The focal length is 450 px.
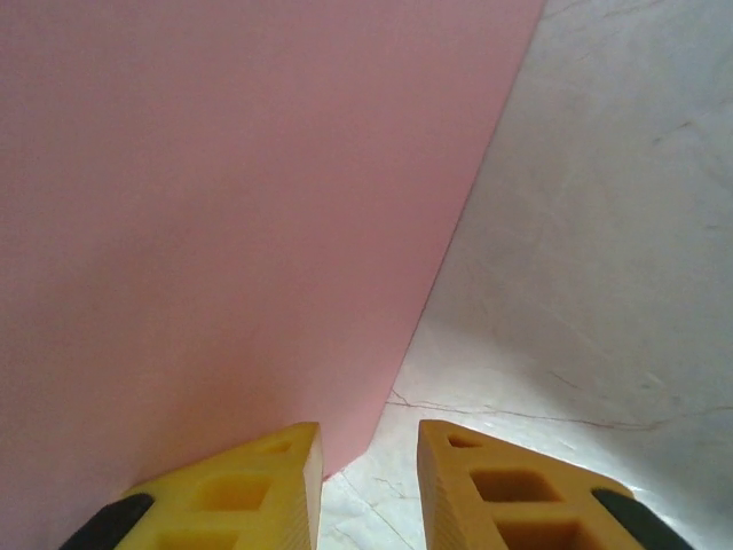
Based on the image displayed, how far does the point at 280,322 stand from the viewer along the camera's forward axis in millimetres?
78

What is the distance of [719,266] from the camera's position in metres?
0.08

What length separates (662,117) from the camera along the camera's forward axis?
8.5cm

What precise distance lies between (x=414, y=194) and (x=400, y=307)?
32mm

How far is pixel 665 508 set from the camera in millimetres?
91

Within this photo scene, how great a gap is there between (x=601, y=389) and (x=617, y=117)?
0.185 ft

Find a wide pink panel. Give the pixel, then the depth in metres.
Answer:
(229, 207), 0.059 metres

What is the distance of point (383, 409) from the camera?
135 millimetres

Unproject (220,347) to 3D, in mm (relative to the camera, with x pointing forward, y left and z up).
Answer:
(69, 22, -11)

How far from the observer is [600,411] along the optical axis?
9.7cm

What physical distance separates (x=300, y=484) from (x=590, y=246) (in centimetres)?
7.4

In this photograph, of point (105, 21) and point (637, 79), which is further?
point (637, 79)

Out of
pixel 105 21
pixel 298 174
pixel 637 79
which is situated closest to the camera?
pixel 105 21

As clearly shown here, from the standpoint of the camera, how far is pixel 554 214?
99 millimetres

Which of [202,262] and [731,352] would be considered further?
[731,352]

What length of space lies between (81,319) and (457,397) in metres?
0.09

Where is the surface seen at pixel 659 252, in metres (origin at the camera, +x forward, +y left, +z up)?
(0.087, -0.058, 0.005)

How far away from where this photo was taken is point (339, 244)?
0.08m
